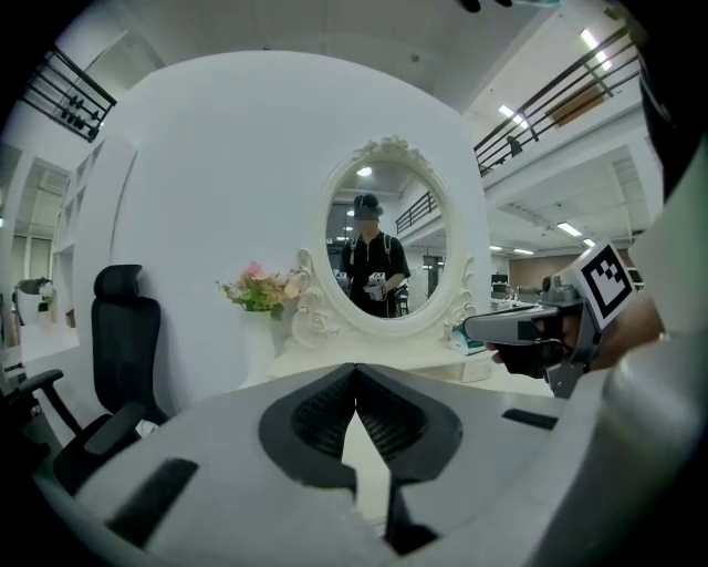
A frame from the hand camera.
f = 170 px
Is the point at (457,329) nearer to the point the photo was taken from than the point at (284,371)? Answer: no
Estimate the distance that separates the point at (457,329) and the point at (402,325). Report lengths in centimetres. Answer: 19.2 cm
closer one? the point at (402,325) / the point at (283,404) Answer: the point at (283,404)
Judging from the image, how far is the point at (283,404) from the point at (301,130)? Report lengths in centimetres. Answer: 80.9 cm
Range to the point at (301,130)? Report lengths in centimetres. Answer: 50.6 cm
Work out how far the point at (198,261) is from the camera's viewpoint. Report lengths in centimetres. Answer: 47.3 cm
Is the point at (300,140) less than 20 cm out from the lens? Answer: no
